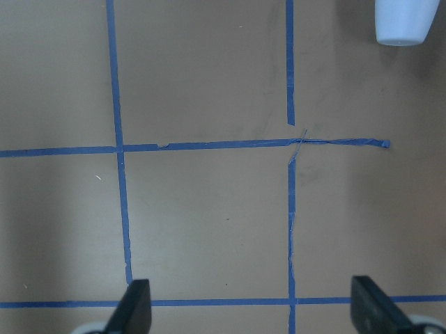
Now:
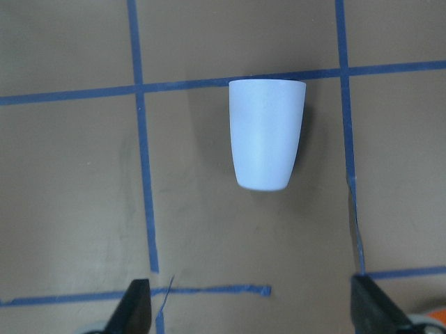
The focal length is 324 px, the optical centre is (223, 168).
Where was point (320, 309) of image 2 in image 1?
[430, 163]
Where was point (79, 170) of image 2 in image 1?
[233, 33]
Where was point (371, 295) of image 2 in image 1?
on the gripper
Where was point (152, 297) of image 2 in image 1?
[287, 146]
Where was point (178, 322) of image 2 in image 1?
[308, 169]
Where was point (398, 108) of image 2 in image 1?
out of view
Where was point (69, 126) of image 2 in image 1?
out of view
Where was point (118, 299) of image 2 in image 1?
[258, 147]
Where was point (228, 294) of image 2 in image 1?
[352, 146]
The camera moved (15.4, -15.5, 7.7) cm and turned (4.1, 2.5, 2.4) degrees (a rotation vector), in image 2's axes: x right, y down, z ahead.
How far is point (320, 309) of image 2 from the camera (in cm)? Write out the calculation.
Match in image 1: (430, 163)
Lens distortion: small
Without the rotation = (430, 163) rotated by (-4.1, -2.5, -2.4) degrees = (411, 178)
Disparity in y = 178 - 309 = -131 px
Pixels from centre = 178 - 168 = 10 px
Depth = (focal length × move down - pixels from centre × move ahead) / disparity = (324 × (-15.5) - 10 × 7.7) / (-131) = (-5022 - 77) / (-131) = -5099 / (-131) = 38.9 cm
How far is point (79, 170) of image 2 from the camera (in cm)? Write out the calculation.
Match in image 1: (233, 33)
Lens distortion: small
Without the rotation = (233, 33) rotated by (-4.1, -2.5, -2.4) degrees = (214, 59)
Disparity in x = 214 - 79 = 135 px
Pixels from centre = 214 - 223 = -9 px
Depth = (focal length × move right - pixels from centre × move ahead) / disparity = (324 × 15.4 - (-9) × 7.7) / 135 = (4989.6 - (-69.3)) / 135 = 5058.9 / 135 = 37.5 cm
